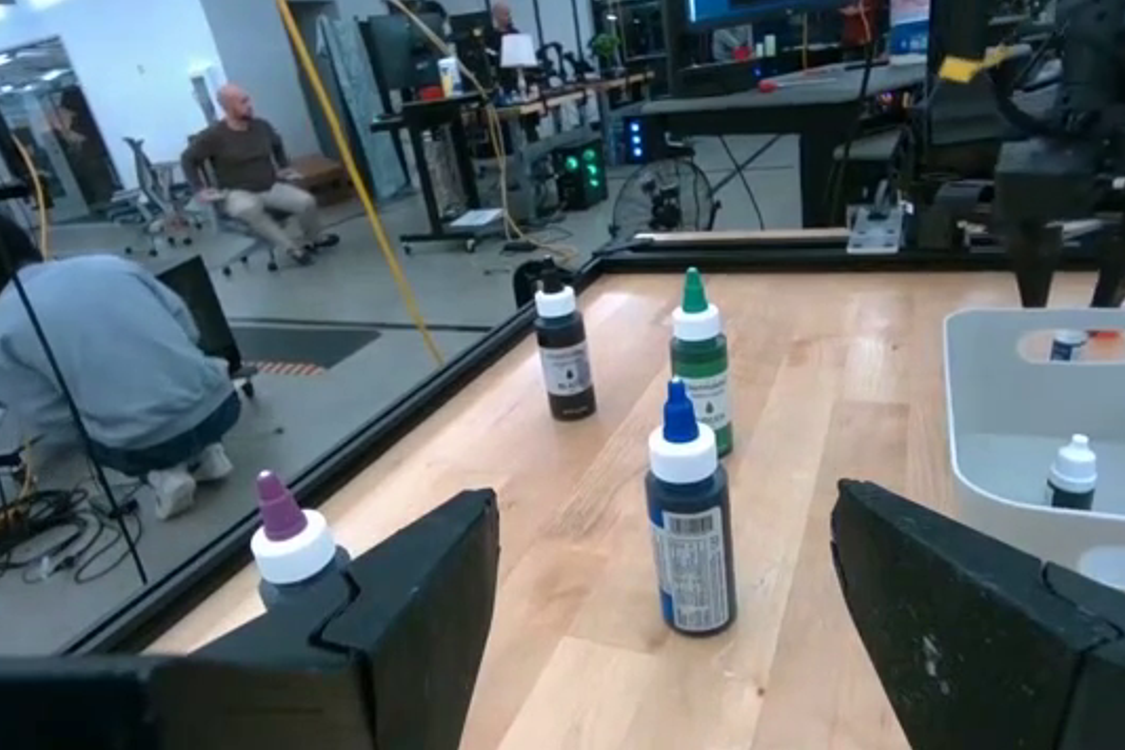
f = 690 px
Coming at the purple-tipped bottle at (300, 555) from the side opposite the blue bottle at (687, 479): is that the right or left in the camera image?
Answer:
left
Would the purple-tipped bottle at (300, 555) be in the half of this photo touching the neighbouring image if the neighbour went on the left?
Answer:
yes
